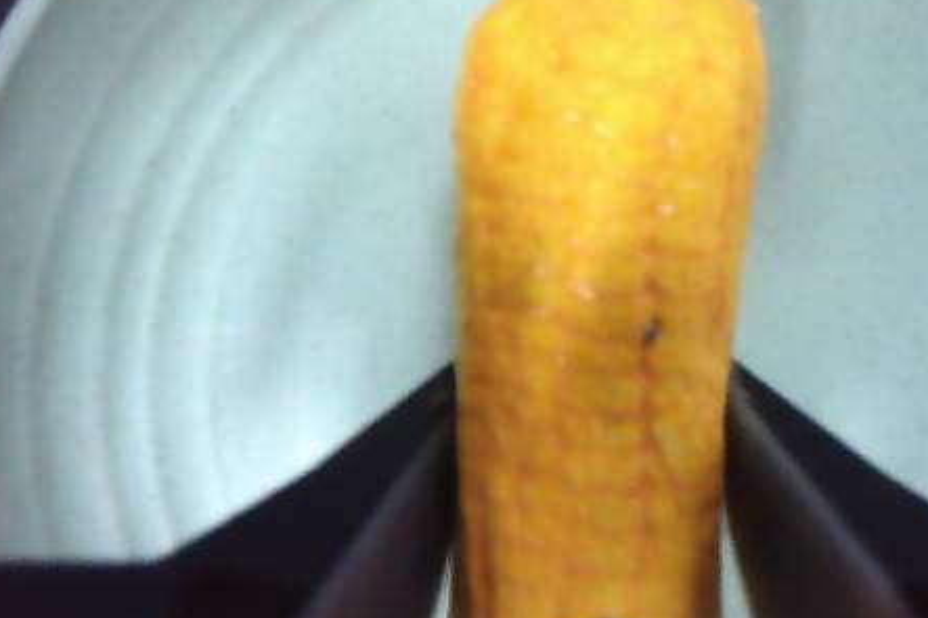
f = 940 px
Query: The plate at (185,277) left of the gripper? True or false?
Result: true
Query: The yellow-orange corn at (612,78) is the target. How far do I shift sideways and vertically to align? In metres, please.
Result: 0.002 to the right and 0.049 up
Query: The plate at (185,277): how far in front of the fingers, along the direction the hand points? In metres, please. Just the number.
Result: 0.015
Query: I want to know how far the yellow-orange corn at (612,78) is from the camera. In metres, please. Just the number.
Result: 0.099
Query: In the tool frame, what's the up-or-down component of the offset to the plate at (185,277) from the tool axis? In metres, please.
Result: 0.010 up
